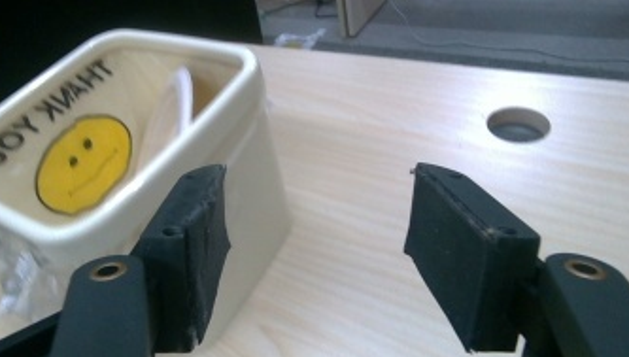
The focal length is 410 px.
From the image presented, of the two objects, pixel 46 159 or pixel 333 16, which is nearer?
pixel 46 159

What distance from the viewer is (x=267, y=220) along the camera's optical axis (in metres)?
0.29

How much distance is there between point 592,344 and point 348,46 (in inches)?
72.32

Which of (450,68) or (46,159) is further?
(450,68)

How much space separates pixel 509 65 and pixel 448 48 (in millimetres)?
242

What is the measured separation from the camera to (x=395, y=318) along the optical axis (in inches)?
10.71

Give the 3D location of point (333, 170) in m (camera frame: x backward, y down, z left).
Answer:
(-0.373, -0.007, -0.016)

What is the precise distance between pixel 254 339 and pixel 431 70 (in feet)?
1.10

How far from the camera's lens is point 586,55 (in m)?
1.49

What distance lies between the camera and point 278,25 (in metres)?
2.05

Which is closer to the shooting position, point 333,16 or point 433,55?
point 433,55

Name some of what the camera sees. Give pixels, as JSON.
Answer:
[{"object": "bin", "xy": [193, 80]}]

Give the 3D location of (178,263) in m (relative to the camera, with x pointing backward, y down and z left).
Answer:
(-0.071, 0.015, 0.024)

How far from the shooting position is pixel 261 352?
10.56 inches

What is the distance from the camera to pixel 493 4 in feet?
6.01

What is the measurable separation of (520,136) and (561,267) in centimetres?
34.8

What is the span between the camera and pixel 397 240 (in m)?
0.31

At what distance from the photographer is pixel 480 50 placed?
1.61m
